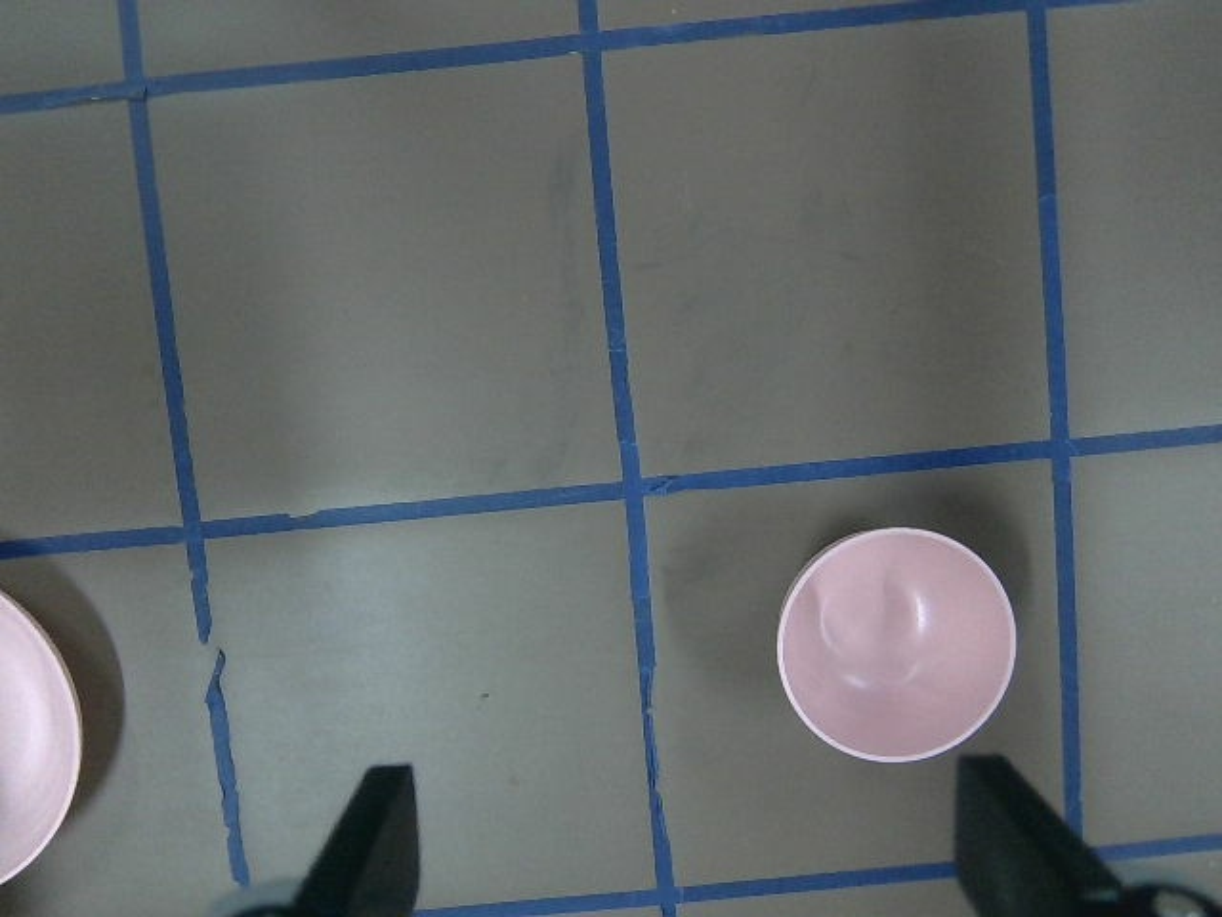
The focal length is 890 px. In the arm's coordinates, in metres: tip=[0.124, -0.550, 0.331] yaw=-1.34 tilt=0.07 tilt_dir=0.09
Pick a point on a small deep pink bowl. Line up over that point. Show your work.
Small deep pink bowl: at (896, 644)
Where the gripper would land: (637, 546)
Error right in the image ≈ 0.142 m
Error up in the image ≈ -0.058 m
Image right, in the arm's axes = (cos(yaw), sin(yaw)) = (cos(-1.34), sin(-1.34)) = (0.229, -0.973)
Image up, in the arm's axes = (-sin(yaw), cos(yaw)) = (0.973, 0.229)
Move = error right × image right + error up × image up = 0.142 × (0.229, -0.973) + (-0.058) × (0.973, 0.229) = (-0.024, -0.151) m
Target = tip + move = (0.124, -0.550) + (-0.024, -0.151) = (0.100, -0.701) m
Distance to move = √((-0.024)² + (-0.151)²) = 0.153 m
Lined up already (within 0.02 m)? 0.153 ≥ 0.02, so no
